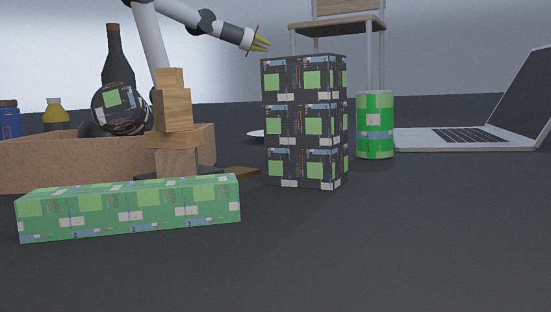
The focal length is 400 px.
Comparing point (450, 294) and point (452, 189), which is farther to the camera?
point (452, 189)

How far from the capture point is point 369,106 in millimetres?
687

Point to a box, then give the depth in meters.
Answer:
(305,120), 0.511 meters

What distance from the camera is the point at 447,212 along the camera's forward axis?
403mm

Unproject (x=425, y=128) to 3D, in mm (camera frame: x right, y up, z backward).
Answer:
(405, 75, -1070)

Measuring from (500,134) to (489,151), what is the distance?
0.579ft

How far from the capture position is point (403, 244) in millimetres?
326

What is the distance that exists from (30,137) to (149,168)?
9.50 inches

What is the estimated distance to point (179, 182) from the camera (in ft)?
1.320

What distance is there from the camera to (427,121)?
137.9 cm

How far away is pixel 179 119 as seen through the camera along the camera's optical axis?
45.3 centimetres

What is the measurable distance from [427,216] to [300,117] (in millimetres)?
200

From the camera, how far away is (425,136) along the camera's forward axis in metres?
0.898

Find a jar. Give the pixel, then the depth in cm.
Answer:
(121,110), 63.5 cm

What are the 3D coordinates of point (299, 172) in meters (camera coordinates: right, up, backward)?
(0.032, -0.022, -0.527)

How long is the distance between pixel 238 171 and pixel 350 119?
106.6cm

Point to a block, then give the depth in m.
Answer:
[176,162], 0.441 m

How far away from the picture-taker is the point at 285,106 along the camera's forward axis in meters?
0.521

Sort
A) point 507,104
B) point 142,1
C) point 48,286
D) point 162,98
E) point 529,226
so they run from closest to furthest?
point 48,286 < point 529,226 < point 162,98 < point 507,104 < point 142,1

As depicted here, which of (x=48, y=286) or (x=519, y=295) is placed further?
(x=48, y=286)
